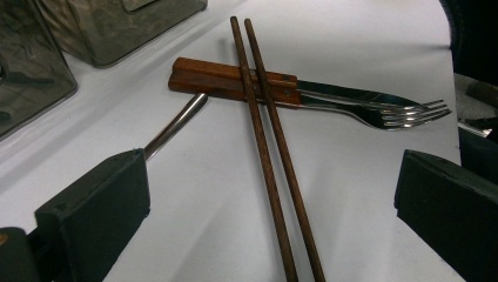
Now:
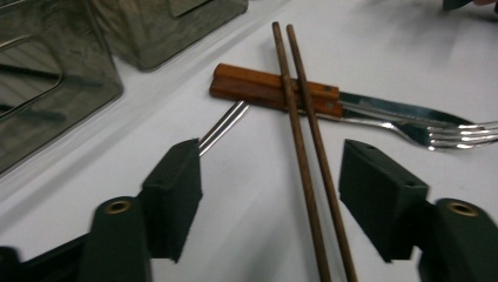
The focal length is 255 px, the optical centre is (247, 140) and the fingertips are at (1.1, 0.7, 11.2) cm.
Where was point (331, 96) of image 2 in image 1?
[289, 85]
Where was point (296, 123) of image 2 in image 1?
[255, 111]
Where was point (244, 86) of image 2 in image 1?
[204, 78]
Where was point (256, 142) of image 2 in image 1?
[217, 132]
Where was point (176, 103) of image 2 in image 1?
[134, 98]
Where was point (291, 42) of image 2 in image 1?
[249, 35]
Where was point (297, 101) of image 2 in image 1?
[256, 91]
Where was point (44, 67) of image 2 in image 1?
out of view
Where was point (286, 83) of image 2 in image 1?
[244, 73]
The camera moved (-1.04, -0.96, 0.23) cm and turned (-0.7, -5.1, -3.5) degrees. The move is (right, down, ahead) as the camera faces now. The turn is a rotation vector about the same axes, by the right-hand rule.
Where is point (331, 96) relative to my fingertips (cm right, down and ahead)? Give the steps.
Match in image 1: (289, 85)
Lens distortion: small
Without the rotation = (289, 85) rotated by (0.7, 5.1, 3.5) degrees = (316, 84)
Shift in x = 316 - 331 = -15 px
Pixels from centre = 316 - 247 = 69 px
Depth = (focal length · move right - pixels from centre · move ahead) / shift = (255 · (-1.04) - 69 · 0.23) / (-15) = (-265.2 - 15.87) / (-15) = -281.07 / (-15) = 18.7 cm
Right of the camera = (x - centre x) · depth / focal length = (331 - 247) · 18.7 / 255 = 6.2 cm
Down from the camera = (y - centre y) · depth / focal length = (96 - 140) · 18.7 / 255 = -3.2 cm
From the fingertips = (right, down, depth) - fingertips = (6.2, -3.2, 18.7) - (1.1, 0.7, 11.2) = (5.1, -3.9, 7.5) cm
Between the fingers? no
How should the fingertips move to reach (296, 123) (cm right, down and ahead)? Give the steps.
Match in image 1: (255, 111)
Lens distortion: small
Without the rotation = (255, 111) rotated by (0.7, 5.1, 3.5) degrees = (280, 109)
Shift in x = 280 - 296 = -16 px
Pixels from centre = 280 - 247 = 33 px
Depth = (focal length · move right - pixels from centre · move ahead) / shift = (255 · (-1.04) - 33 · 0.23) / (-16) = (-265.2 - 7.59) / (-16) = -272.79 / (-16) = 17.0 cm
Right of the camera = (x - centre x) · depth / focal length = (296 - 247) · 17.0 / 255 = 3.3 cm
Down from the camera = (y - centre y) · depth / focal length = (123 - 140) · 17.0 / 255 = -1.1 cm
From the fingertips = (right, down, depth) - fingertips = (3.3, -1.1, 17.0) - (1.1, 0.7, 11.2) = (2.2, -1.8, 5.8) cm
Between the fingers? no
